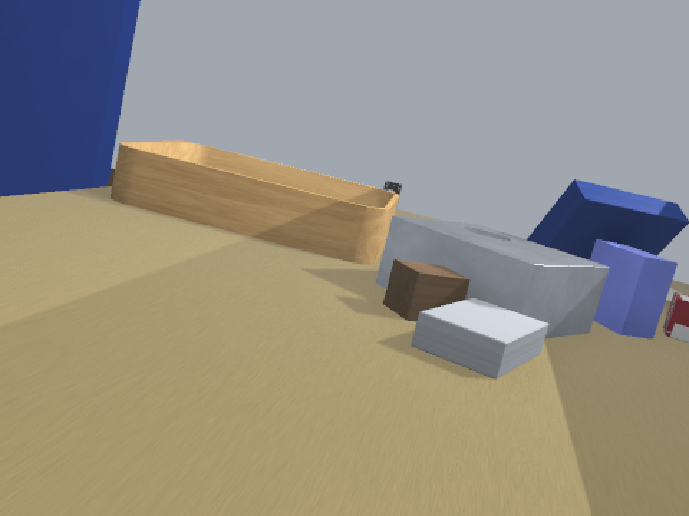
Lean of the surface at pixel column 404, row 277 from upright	0 degrees
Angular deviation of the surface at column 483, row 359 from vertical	0 degrees
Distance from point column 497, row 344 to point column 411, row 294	12 centimetres
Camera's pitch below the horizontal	11 degrees
